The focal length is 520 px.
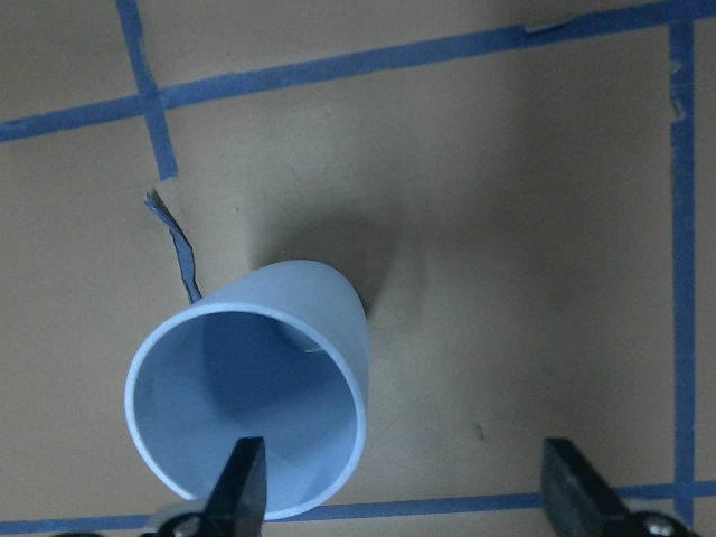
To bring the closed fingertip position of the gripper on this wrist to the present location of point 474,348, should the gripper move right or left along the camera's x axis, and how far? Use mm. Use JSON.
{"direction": "right", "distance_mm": 46}

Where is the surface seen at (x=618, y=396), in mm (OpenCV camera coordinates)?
(131, 64, 264)

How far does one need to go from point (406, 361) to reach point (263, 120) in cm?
14.0

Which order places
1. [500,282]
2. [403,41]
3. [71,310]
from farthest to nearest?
[71,310]
[500,282]
[403,41]

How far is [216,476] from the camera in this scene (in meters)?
0.188

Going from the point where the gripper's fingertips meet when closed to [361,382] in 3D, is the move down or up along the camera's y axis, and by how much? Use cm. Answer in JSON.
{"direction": "up", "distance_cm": 2.1}

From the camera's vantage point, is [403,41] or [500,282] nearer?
[403,41]

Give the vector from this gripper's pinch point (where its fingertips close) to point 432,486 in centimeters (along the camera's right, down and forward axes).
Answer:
(2.7, 6.2, 12.8)

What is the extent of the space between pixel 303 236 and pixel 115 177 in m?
0.099

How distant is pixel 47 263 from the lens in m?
0.275

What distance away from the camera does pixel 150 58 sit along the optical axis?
0.799 feet

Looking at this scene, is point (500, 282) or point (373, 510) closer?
point (500, 282)

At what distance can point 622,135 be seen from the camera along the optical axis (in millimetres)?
232

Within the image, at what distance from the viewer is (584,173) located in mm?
238

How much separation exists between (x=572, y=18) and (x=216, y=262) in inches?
7.86

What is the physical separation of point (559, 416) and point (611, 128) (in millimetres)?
145

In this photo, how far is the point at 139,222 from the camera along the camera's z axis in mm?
265

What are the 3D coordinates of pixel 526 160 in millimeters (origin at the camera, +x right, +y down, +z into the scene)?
(76, -51, 239)

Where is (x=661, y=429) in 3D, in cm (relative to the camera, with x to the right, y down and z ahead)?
(15.5, 8.2, 26.6)

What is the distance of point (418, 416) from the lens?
278mm

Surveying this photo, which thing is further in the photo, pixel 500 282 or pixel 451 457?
pixel 451 457

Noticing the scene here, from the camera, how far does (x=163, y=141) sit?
253mm

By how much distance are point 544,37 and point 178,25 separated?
0.540 feet

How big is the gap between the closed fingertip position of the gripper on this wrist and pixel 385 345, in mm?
110

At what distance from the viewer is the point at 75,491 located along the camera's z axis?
1.027 ft

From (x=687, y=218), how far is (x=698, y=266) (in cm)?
2.4

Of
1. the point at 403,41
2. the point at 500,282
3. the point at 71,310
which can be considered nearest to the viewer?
the point at 403,41
